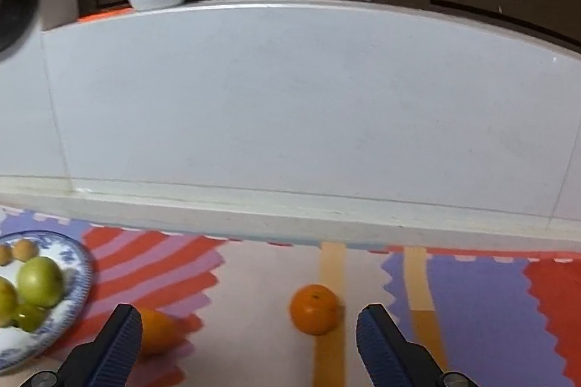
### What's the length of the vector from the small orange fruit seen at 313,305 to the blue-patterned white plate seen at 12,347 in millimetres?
Estimated: 262 mm.

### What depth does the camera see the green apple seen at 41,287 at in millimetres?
281 mm, roughly.

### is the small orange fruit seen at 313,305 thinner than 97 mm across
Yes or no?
Yes

